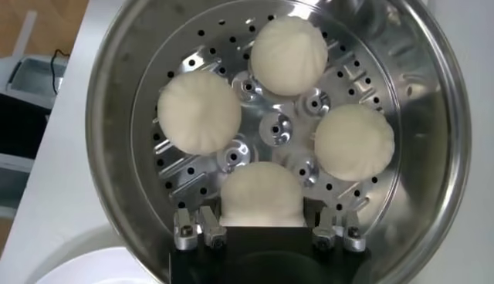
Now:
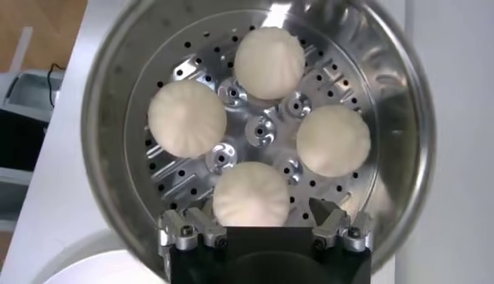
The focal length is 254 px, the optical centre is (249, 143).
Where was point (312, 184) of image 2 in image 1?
[329, 188]
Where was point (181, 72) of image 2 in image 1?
[193, 62]
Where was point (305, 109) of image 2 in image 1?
[324, 107]
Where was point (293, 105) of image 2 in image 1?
[312, 102]
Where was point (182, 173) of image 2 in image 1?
[191, 170]
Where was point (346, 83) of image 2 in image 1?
[368, 82]
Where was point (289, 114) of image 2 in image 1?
[306, 112]
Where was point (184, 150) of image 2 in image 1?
[196, 147]
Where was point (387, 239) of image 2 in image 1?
[412, 252]
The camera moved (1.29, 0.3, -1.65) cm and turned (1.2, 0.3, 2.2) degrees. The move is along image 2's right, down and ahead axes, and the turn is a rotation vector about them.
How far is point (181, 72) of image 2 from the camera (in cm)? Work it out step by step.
Match in image 1: (193, 62)
Lens distortion: small
With the camera's turn undone = (193, 62) rotated by (-1.2, -0.3, -2.2) degrees = (189, 70)
Shift in x = 189 − 181 = 8 px, too small to triangulate
Estimated depth ≈ 27.3 cm
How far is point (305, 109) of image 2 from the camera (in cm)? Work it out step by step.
Match in image 1: (324, 107)
Lens distortion: small
With the camera's turn undone = (324, 107) rotated by (-1.2, -0.3, -2.2) degrees = (321, 110)
Shift in x = 321 − 305 = 16 px
Pixels from centre = 321 − 249 = 72 px
Depth = (focal length × move right − pixels from centre × move ahead) / shift = (254 × 1.29 − 72 × (-1.65)) / 16 = (327.66 − (-118.8)) / 16 = 446.46 / 16 = 27.9 cm
